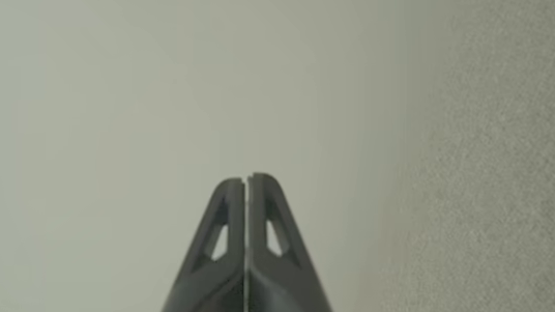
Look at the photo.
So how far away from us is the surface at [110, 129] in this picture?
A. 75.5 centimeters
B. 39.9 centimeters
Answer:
A
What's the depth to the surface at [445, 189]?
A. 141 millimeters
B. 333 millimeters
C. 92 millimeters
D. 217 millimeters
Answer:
B
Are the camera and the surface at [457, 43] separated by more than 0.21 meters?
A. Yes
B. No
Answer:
A
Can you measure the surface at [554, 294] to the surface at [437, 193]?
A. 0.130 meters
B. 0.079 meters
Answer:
A
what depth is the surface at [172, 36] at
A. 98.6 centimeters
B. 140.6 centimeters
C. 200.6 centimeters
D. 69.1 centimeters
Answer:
D
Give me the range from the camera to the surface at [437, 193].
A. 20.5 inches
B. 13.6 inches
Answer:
B
